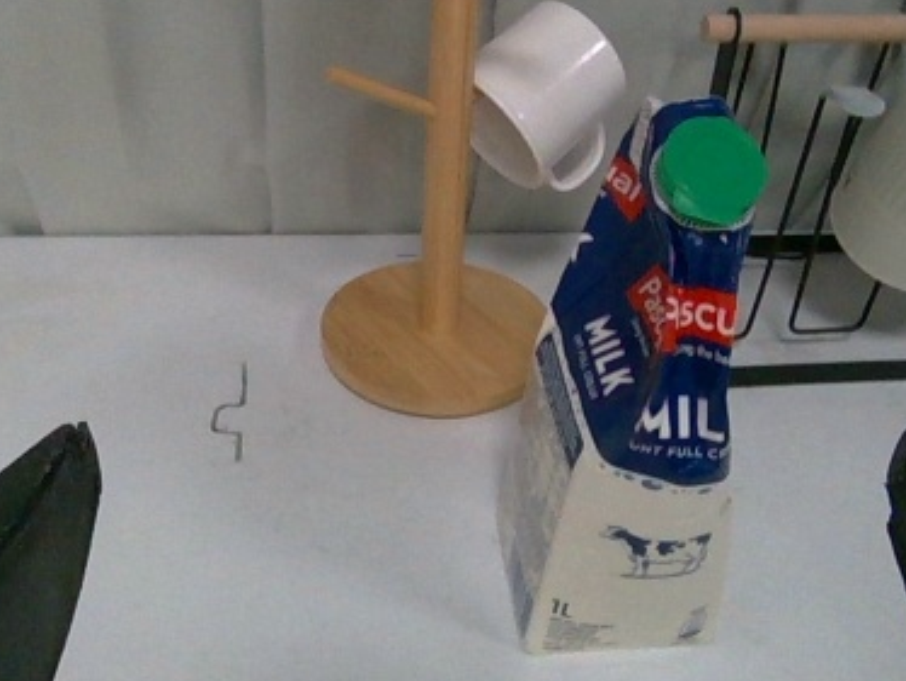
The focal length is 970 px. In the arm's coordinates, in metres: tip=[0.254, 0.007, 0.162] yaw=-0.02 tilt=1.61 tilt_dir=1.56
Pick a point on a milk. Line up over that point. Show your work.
Milk: at (631, 398)
Going straight down, the gripper lands: below the picture
Gap right in the picture: about 0.071 m
Gap up in the picture: about 0.161 m
Picture right, in the arm's axes = (cos(yaw), sin(yaw)) = (cos(-0.02), sin(-0.02)) = (1.000, -0.020)
Picture up, in the arm's axes = (-sin(yaw), cos(yaw)) = (0.020, 1.000)
Move = gap right * picture right + gap up * picture up = 0.071 * (1.000, -0.020) + 0.161 * (0.020, 1.000) = (0.074, 0.160) m
New position = tip + move = (0.254, 0.007) + (0.074, 0.160) = (0.328, 0.167) m
Length of the move = sqrt(0.074^2 + 0.160^2) = 0.176 m
Lined up before the move (within 0.02 m)? 0.176 >= 0.02, so no
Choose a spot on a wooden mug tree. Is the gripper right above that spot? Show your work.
Wooden mug tree: at (449, 119)
Going straight down, the gripper lands: below the picture
Gap right in the picture: about 0.022 m
Gap up in the picture: about 0.337 m
Picture right, in the arm's axes = (cos(yaw), sin(yaw)) = (cos(-0.02), sin(-0.02)) = (1.000, -0.020)
Picture up, in the arm's axes = (-sin(yaw), cos(yaw)) = (0.020, 1.000)
Move = gap right * picture right + gap up * picture up = 0.022 * (1.000, -0.020) + 0.337 * (0.020, 1.000) = (0.029, 0.337) m
New position = tip + move = (0.254, 0.007) + (0.029, 0.337) = (0.283, 0.344) m
Length of the move = sqrt(0.029^2 + 0.337^2) = 0.338 m
Lined up (within 0.02 m)? 0.338 >= 0.02, so no
